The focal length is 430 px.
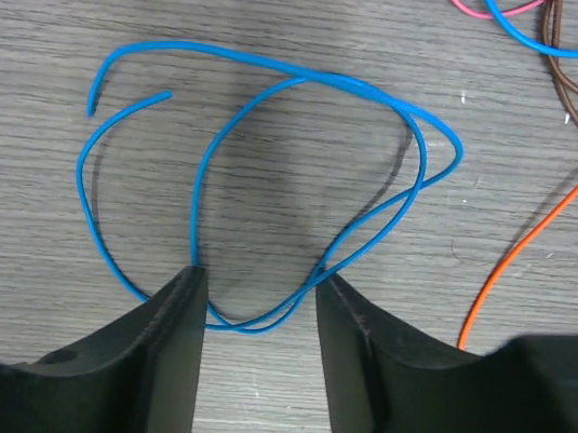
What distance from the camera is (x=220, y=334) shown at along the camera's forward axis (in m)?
0.161

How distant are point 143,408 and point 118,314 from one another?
0.092 m

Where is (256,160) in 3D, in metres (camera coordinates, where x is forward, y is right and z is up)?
(0.134, -0.010, 0.018)

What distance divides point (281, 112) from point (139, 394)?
8.8cm

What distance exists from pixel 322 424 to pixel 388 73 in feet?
0.479

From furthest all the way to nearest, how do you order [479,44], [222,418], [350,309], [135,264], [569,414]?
[222,418]
[135,264]
[479,44]
[350,309]
[569,414]

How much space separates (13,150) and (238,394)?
0.124m

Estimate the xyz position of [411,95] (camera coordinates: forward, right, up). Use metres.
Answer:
(0.129, 0.036, 0.036)

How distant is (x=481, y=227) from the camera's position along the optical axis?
0.487ft

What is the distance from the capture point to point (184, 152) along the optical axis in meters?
0.131

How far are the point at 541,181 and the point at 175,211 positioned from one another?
121 millimetres

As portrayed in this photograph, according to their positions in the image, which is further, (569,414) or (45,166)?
(45,166)

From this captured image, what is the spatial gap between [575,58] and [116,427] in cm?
14.9

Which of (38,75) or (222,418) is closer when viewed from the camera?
(38,75)

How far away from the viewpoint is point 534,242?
0.152 m

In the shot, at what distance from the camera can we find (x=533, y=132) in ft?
0.446

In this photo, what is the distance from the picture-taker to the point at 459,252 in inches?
5.99

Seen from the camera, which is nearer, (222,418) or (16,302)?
(16,302)

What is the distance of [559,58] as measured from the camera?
0.418 feet

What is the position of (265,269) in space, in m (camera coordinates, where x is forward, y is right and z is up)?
(0.150, -0.009, -0.019)

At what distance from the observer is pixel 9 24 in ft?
0.373

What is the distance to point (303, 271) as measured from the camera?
0.151 m

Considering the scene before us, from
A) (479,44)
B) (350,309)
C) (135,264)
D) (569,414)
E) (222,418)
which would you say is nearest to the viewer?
(569,414)
